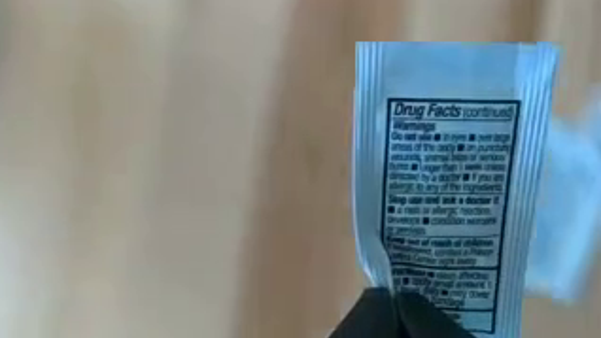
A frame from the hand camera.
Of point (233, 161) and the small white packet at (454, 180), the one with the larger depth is point (233, 161).
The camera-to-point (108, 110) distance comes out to 23.5 centimetres.
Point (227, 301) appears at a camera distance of 20.6 centimetres.
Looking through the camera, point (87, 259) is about 22.6 centimetres away.
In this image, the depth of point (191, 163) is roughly 22.1 centimetres.
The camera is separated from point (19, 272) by 23.4 centimetres.
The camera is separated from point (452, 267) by 10.4 centimetres.
